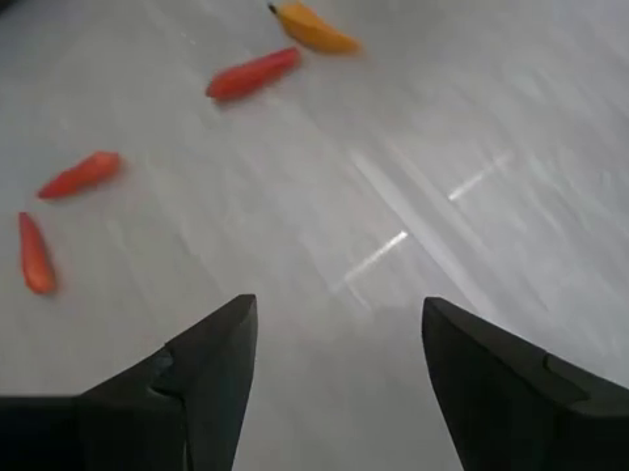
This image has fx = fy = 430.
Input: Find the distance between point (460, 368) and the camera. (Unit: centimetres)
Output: 8.6 cm.
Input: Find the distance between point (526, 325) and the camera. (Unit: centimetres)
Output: 20.1 cm.
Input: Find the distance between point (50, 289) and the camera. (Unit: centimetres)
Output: 24.7 cm.
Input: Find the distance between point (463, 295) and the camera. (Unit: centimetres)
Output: 20.8 cm.
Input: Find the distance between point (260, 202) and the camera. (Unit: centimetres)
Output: 23.7 cm.
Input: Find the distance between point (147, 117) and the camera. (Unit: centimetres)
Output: 26.3 cm.
